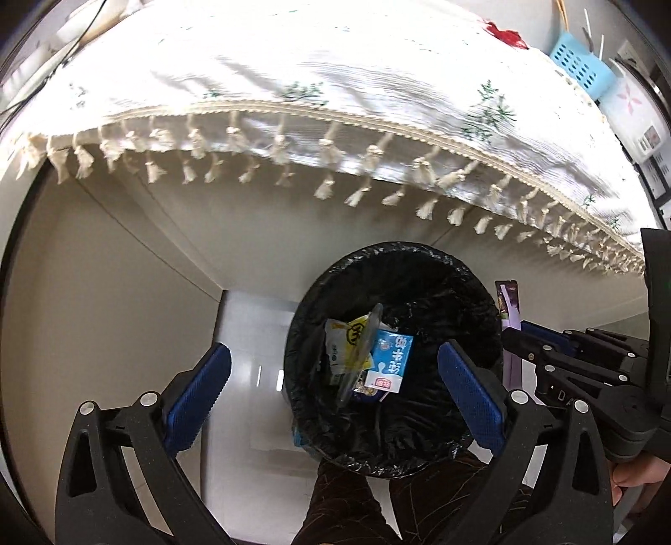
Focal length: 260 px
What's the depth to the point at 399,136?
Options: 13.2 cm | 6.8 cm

13.2 cm

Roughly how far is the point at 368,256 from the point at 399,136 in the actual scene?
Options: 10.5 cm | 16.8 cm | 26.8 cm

16.8 cm

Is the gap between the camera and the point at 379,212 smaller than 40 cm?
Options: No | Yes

Yes

